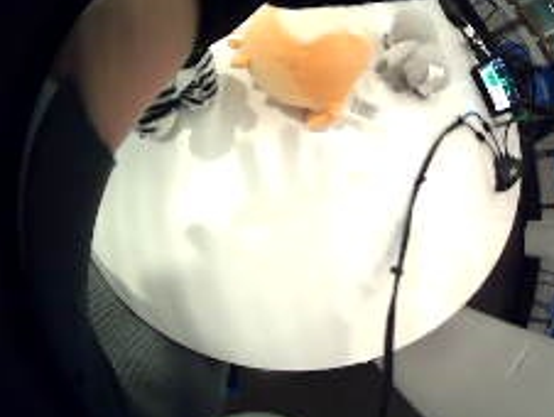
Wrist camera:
1. How far does the camera sit from the spot at x=489, y=229 (cm)?
20.5
2. Checking: how far is the spot at x=383, y=214 from my camera right now (cm)?
20.1
3. Find the real distance, not the image one, between the spot at x=489, y=229 and the spot at x=246, y=172. I need it in cm.
39.4
